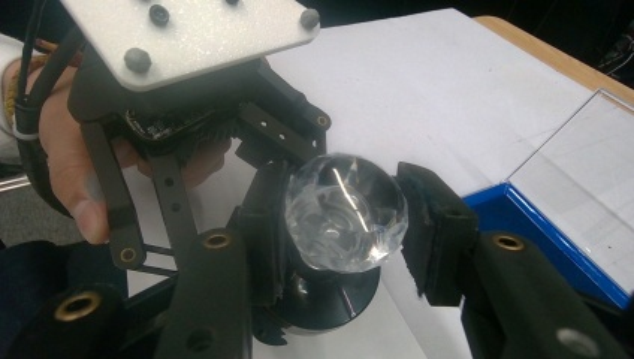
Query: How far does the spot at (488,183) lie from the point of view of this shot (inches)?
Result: 10.6 in
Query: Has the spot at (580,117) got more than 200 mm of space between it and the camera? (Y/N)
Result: Y
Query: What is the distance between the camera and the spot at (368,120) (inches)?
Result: 12.4 in
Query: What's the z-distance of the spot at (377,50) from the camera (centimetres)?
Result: 40.9 cm
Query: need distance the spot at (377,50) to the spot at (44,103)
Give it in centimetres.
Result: 35.2 cm
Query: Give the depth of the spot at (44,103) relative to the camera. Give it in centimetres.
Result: 15.7 cm
